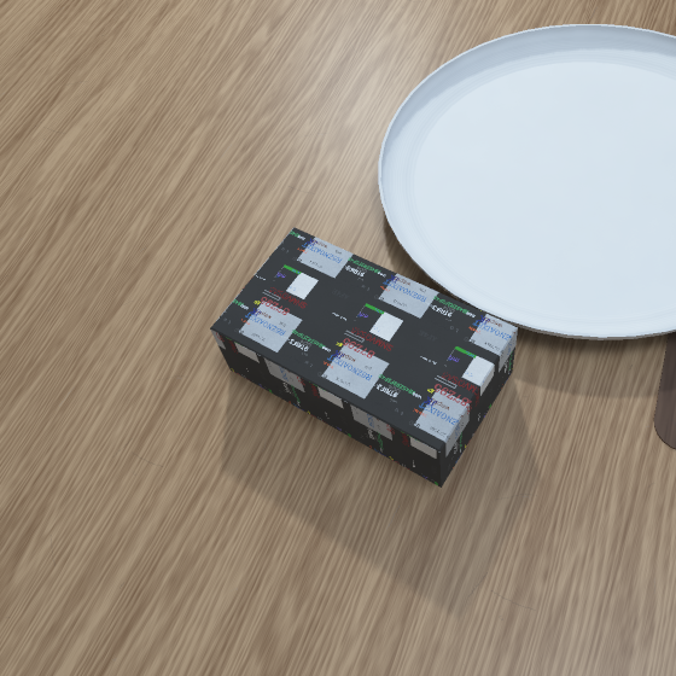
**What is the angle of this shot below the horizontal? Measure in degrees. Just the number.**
57

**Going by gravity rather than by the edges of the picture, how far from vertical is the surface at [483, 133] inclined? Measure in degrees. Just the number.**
90

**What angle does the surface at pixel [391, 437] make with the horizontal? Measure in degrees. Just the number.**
90

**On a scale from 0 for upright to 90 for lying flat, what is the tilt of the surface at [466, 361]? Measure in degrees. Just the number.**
90

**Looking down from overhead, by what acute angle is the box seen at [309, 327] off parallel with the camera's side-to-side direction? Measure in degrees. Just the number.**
34

